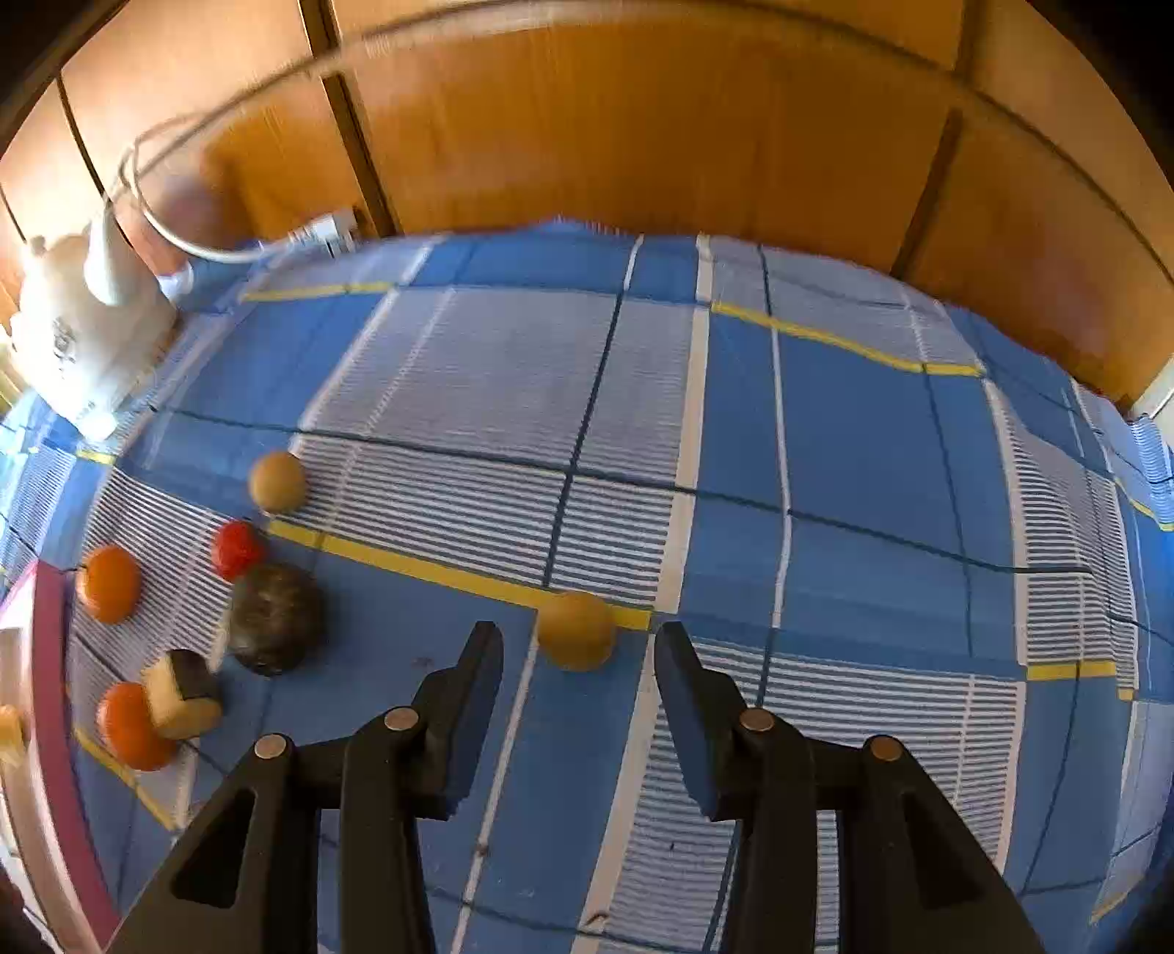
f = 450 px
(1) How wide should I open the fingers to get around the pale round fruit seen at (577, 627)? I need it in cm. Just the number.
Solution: 2.2
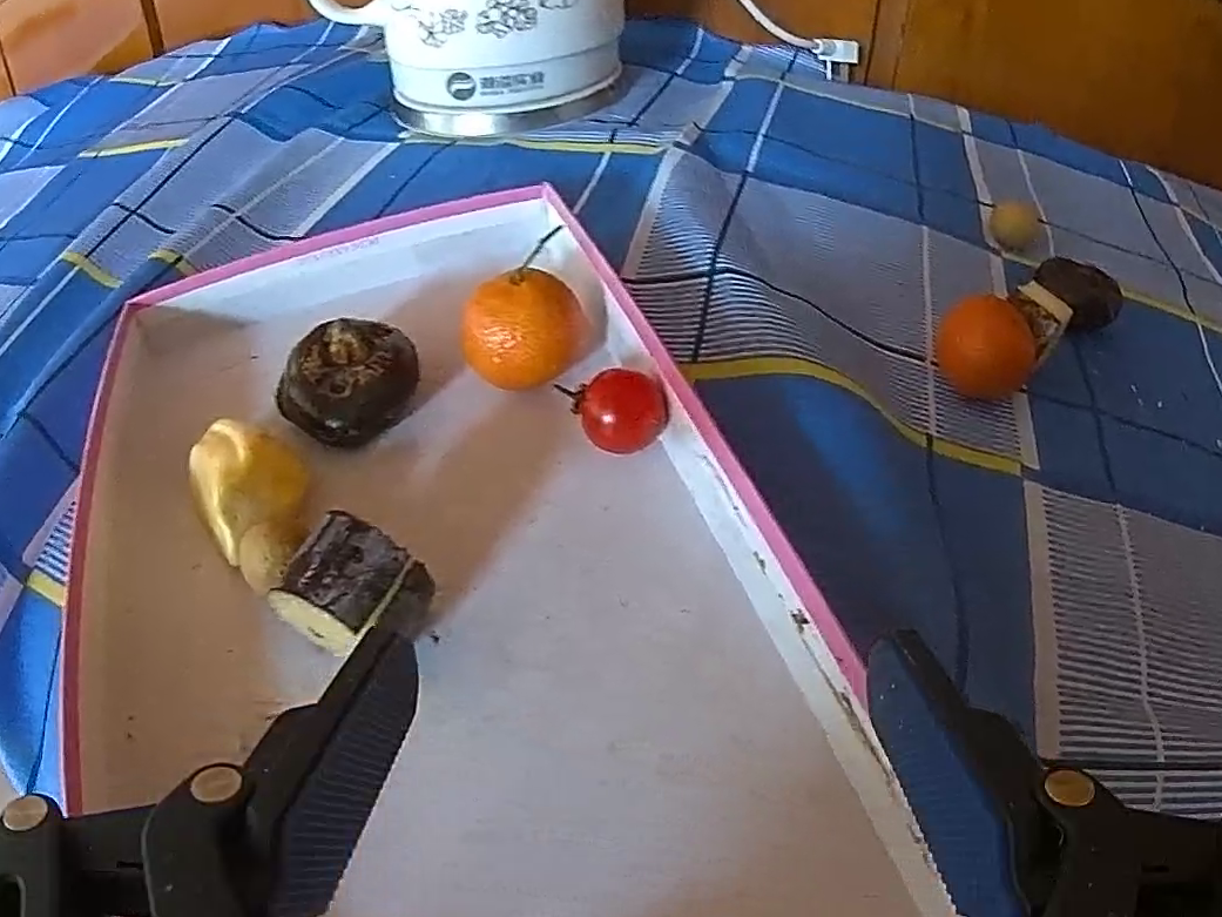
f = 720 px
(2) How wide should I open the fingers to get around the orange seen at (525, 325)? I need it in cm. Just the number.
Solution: 4.1
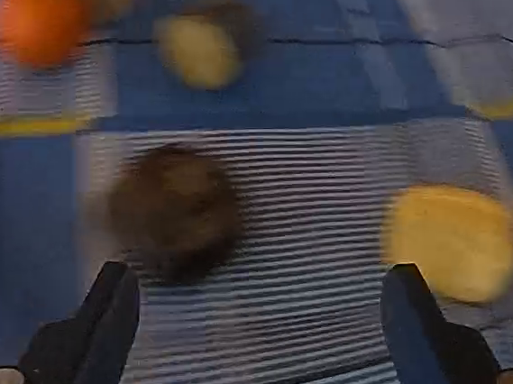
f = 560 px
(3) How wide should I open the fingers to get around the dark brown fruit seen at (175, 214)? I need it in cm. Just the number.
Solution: 4.0
